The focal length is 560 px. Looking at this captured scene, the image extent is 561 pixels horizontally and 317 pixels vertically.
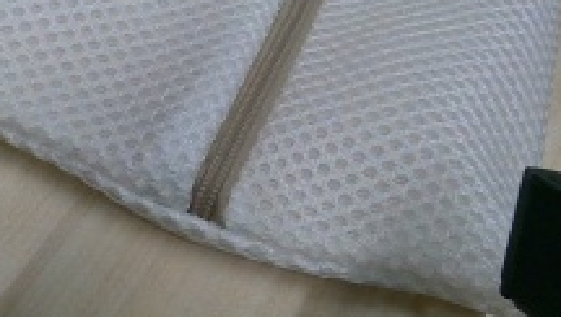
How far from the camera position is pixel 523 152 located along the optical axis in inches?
5.72

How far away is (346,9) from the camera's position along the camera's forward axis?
16.0 centimetres

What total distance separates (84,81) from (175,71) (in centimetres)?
2.2

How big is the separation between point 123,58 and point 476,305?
9.5 cm

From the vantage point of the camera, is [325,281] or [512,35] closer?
[325,281]

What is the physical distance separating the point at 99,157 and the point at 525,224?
0.08 m

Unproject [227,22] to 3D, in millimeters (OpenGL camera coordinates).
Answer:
(-14, 35, -142)

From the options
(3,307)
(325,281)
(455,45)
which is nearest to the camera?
(3,307)

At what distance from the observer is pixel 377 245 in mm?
127

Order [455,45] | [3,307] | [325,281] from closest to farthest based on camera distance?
[3,307] → [325,281] → [455,45]

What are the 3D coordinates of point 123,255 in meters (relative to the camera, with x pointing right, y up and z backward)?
(-0.033, -0.020, -0.114)

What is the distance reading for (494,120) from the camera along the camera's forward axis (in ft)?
0.48

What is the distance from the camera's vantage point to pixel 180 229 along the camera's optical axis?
119 millimetres

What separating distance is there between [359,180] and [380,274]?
2.0 cm

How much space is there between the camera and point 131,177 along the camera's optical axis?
12.1 cm

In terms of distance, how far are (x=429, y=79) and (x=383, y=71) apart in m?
0.01

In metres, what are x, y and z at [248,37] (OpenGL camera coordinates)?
(-0.009, 0.030, -0.142)

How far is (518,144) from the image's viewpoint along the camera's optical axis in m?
0.15

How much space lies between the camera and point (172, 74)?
13.2 cm

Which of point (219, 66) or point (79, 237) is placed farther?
point (219, 66)

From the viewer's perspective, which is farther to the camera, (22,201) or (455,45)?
(455,45)

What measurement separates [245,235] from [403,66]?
6.0 cm

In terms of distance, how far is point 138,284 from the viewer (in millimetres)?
112
